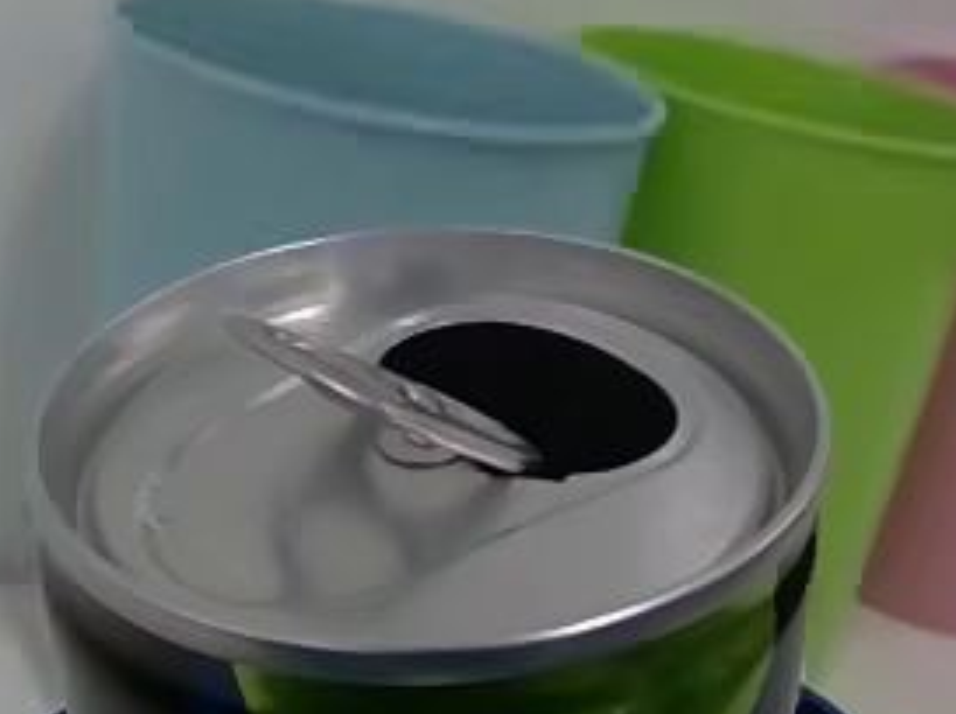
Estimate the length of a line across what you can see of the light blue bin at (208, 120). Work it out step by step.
Real size ≈ 14.8 cm
Edges: (103, 152), (642, 152)
Size in pixels = 642 - 103 = 539 px
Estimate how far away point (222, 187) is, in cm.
34.6
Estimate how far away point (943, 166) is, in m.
0.430
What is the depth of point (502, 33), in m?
0.474
